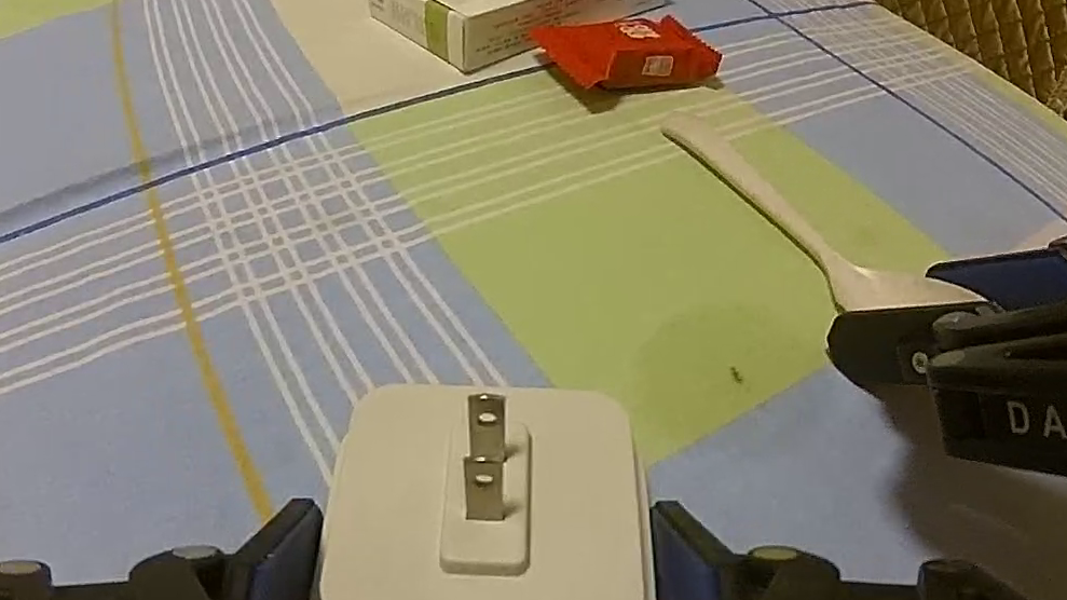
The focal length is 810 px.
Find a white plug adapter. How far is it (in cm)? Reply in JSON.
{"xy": [484, 539], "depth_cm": 13.0}
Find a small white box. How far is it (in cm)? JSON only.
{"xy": [473, 3], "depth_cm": 30.1}
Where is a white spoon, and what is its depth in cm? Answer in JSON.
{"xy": [857, 286], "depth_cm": 22.4}
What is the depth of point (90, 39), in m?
0.338
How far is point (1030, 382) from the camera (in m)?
0.110
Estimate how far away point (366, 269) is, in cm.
23.1
